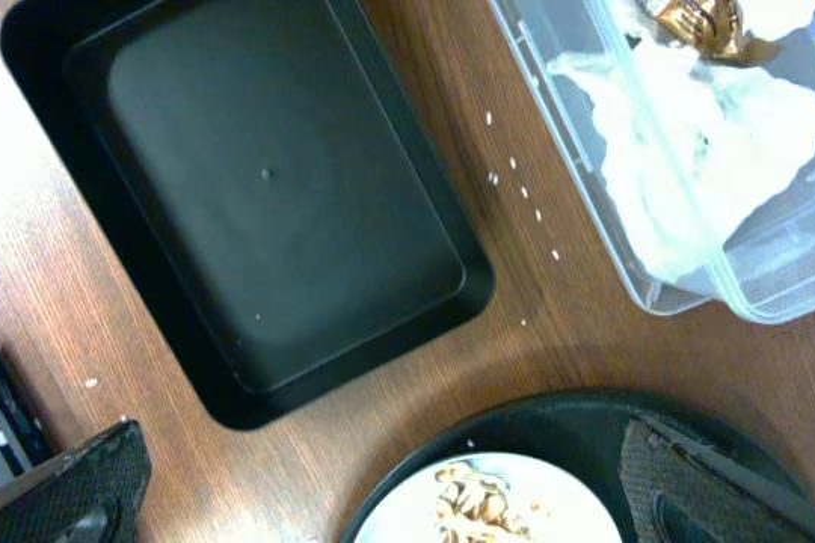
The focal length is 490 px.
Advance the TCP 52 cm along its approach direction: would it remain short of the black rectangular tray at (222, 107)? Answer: no
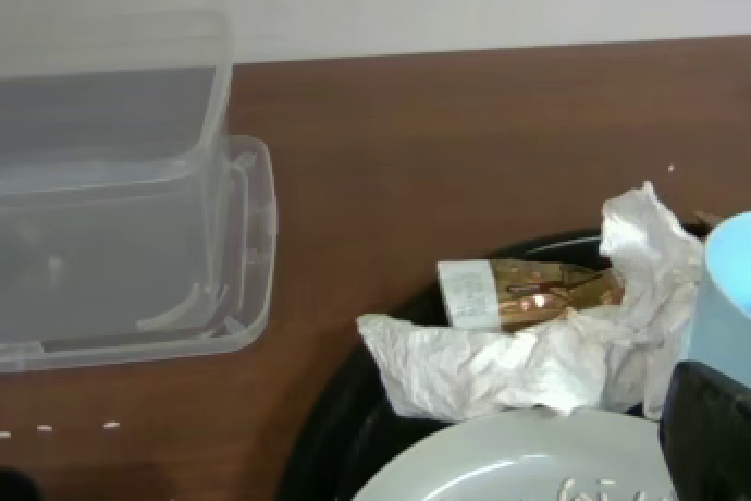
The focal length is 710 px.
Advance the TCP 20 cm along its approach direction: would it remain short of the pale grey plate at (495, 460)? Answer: no
